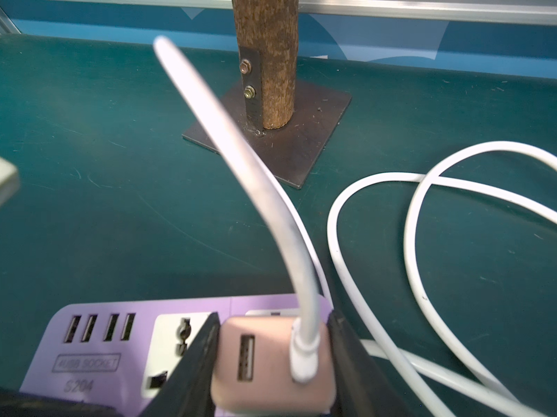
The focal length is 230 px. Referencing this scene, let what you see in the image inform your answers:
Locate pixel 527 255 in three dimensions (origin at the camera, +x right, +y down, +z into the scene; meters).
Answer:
(0.171, 0.030, 0.170)

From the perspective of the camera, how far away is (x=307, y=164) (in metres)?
0.21

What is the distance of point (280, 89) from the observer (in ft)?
0.69

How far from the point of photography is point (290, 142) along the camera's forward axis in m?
0.22

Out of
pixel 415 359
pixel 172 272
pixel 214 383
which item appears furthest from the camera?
pixel 172 272

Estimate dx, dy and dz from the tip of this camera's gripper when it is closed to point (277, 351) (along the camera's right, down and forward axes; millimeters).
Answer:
(-2, -4, -22)

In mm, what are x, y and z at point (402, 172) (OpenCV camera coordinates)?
(107, -30, 207)

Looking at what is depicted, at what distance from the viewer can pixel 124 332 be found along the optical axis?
4.65 inches

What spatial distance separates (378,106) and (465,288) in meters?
0.18

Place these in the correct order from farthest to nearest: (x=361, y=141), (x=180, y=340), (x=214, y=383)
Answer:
(x=361, y=141) > (x=180, y=340) > (x=214, y=383)

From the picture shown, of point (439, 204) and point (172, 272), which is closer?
point (172, 272)

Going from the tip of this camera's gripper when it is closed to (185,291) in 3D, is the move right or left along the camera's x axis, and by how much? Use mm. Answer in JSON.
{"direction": "left", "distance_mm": 65}

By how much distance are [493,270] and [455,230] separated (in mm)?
30

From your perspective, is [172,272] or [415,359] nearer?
[415,359]

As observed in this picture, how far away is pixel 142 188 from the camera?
0.20 meters

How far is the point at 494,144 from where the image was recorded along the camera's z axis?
20.0 cm

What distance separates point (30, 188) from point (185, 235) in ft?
0.53

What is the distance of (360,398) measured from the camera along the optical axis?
64 millimetres

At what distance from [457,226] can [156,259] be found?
8.81 inches

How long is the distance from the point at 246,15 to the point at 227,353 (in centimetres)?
20.0

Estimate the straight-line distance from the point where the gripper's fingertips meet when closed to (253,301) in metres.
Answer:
0.03

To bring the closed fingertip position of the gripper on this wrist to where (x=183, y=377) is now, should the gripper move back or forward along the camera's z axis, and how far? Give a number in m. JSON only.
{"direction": "back", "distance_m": 0.026}

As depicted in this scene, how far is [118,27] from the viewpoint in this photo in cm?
36.1

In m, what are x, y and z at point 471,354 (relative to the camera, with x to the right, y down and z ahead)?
(0.101, 0.072, 0.132)

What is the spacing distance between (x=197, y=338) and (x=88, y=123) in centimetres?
28.2

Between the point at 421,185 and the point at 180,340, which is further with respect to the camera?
the point at 421,185

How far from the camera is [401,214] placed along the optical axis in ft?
0.61
